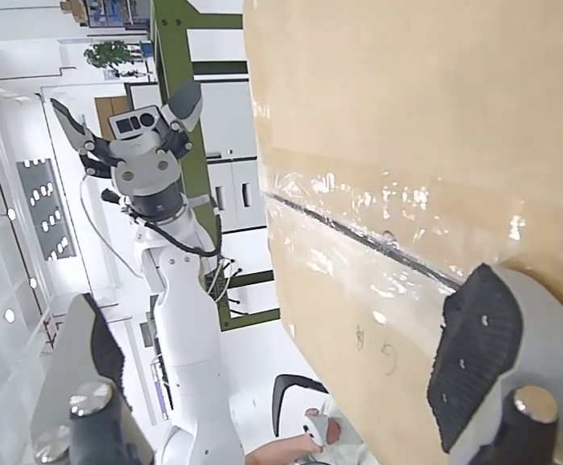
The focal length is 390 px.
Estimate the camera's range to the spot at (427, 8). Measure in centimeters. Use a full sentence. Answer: The camera sees the spot at (427, 8) at a depth of 10.0 cm.
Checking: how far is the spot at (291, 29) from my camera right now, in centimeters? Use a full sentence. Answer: The distance from the camera to the spot at (291, 29) is 18.1 cm.
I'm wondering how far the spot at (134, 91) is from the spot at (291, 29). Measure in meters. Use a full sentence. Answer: In the real scene, the spot at (291, 29) and the spot at (134, 91) are separated by 1.637 m, point to point.
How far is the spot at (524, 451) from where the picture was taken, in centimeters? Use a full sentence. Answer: The spot at (524, 451) has a depth from the camera of 5.9 cm.
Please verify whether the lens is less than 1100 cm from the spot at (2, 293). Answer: yes
